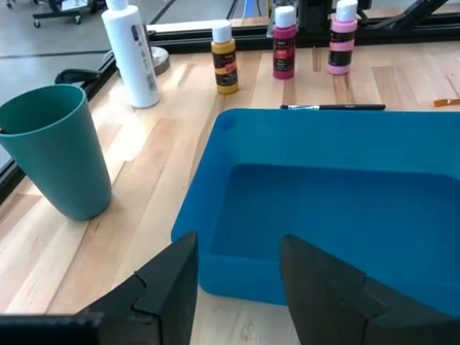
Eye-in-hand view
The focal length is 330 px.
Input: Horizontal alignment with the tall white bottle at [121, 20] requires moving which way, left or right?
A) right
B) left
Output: B
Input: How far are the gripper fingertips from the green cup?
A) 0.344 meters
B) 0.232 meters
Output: B
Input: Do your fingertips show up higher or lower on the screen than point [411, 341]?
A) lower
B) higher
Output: B
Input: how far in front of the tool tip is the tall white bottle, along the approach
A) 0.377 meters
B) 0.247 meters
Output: A
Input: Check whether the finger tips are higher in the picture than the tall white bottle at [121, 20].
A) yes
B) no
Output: B
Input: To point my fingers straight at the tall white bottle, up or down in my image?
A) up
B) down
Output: A
